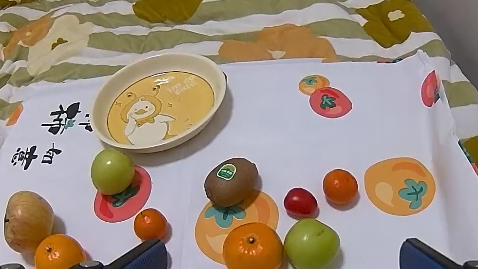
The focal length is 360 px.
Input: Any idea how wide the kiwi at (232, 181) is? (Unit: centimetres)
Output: 6.3 cm
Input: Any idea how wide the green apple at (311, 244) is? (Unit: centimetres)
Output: 5.2 cm
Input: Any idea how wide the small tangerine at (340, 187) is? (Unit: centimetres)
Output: 3.9 cm
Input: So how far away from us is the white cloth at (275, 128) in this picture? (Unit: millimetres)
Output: 486 mm
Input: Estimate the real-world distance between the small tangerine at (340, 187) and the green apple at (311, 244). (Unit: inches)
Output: 3.3 in
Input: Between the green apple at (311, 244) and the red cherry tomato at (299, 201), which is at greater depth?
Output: the red cherry tomato
